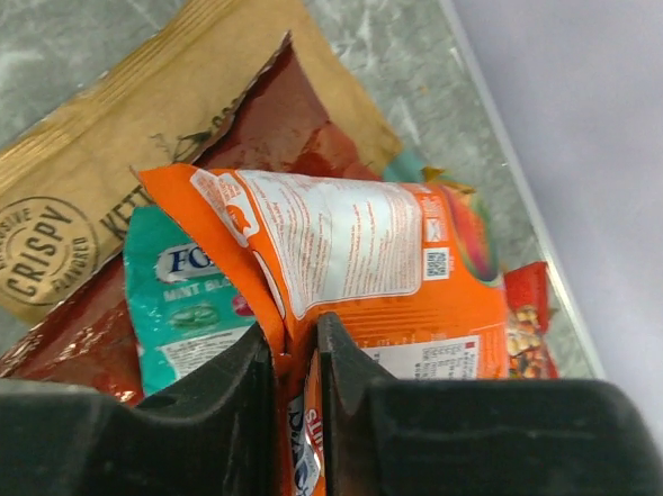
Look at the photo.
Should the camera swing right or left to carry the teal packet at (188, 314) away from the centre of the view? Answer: right
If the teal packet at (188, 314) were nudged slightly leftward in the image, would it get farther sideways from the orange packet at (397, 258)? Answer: yes
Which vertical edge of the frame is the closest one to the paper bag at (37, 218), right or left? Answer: left
